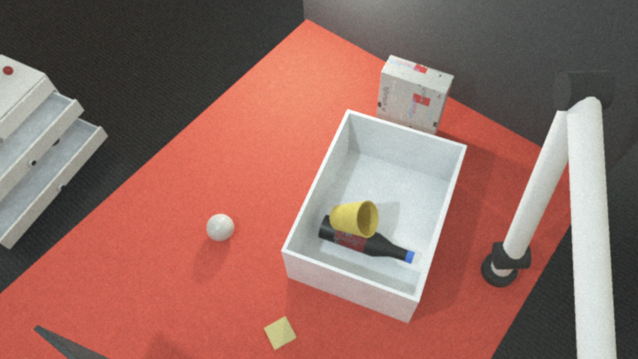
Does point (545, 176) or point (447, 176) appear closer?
point (545, 176)

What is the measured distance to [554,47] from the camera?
110.9 centimetres

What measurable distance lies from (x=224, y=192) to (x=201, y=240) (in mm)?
144

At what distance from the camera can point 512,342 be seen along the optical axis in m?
1.98

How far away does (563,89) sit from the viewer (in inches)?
29.83

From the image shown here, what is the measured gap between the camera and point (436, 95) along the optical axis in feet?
3.93

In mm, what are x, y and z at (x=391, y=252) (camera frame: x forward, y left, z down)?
(1172, -172, 173)

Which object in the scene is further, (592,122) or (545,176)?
(545,176)

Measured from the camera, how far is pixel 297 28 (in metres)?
1.61

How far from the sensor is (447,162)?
124.0 cm

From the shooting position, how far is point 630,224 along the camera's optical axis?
221.4cm

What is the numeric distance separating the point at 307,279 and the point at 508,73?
28.18 inches

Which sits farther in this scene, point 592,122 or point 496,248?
point 496,248

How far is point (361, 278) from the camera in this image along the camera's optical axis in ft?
3.33

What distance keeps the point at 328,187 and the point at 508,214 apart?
1.524 feet

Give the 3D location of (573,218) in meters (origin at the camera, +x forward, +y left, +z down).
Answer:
(0.718, -0.370, 0.057)

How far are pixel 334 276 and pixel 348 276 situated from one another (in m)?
0.04
